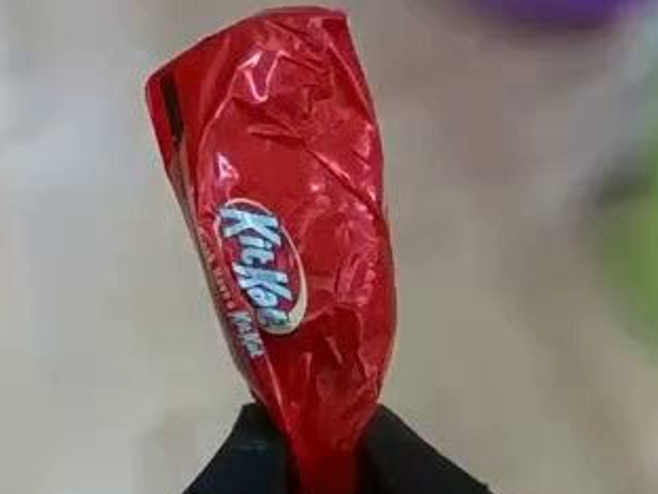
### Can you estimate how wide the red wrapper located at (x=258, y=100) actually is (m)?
0.025m or so.

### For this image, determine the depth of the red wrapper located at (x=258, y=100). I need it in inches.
It's 3.7in away.

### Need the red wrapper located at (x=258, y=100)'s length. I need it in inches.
2.3in.

